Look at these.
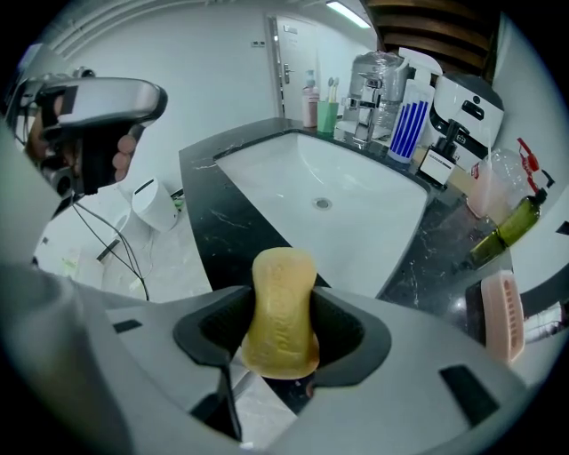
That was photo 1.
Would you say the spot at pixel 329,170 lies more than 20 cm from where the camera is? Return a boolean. true
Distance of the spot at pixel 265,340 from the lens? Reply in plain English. 6.9 cm from the camera.
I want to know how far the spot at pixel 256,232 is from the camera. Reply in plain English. The spot at pixel 256,232 sits about 15.2 cm away.
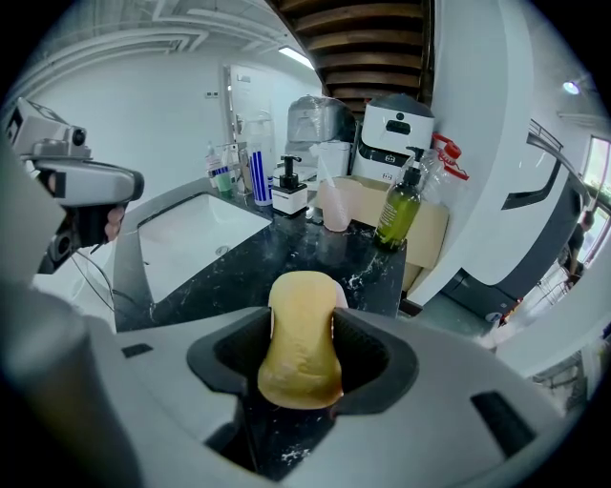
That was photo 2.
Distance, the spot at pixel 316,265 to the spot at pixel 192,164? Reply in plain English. It comes to 241.2 cm.
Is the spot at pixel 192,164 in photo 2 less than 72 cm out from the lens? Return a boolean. false
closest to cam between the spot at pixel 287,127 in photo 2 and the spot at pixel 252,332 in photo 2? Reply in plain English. The closer one is the spot at pixel 252,332 in photo 2.
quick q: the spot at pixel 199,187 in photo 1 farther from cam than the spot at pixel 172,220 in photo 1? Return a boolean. false
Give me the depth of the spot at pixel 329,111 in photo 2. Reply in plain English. Estimated at 100.6 cm.
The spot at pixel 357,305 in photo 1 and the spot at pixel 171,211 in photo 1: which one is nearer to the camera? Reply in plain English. Pretty sure it's the spot at pixel 357,305 in photo 1.
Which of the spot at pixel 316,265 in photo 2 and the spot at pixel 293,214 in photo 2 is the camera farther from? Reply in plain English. The spot at pixel 293,214 in photo 2, I'd say.
